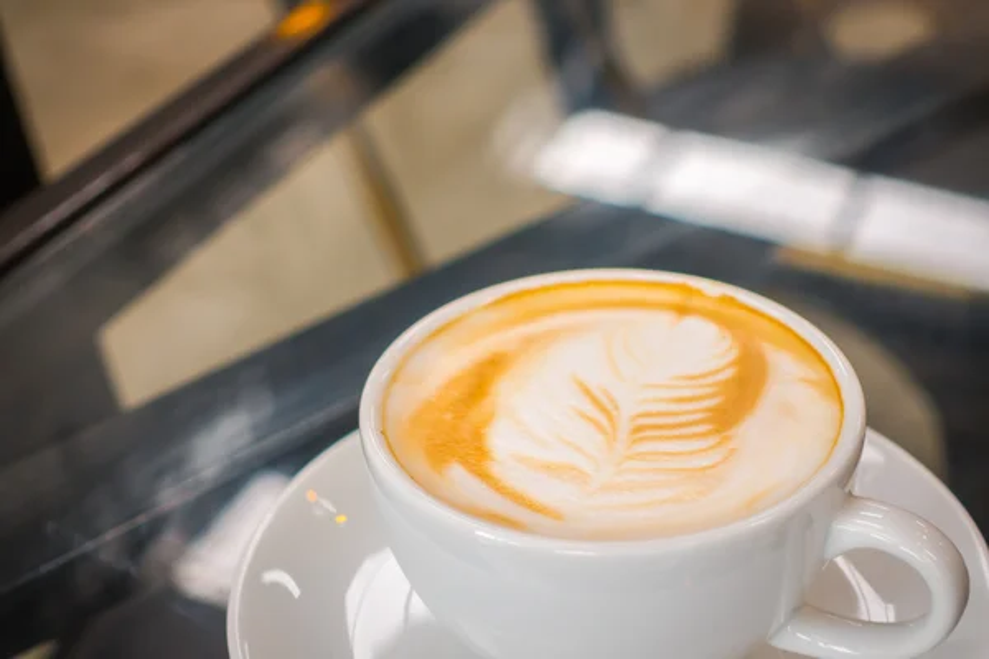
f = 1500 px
Lengthwise, the cup rim near 610,546 comes in at around 9.5 cm.
By my estimate, the cup rim near 610,546 is 26.5 cm from the camera.
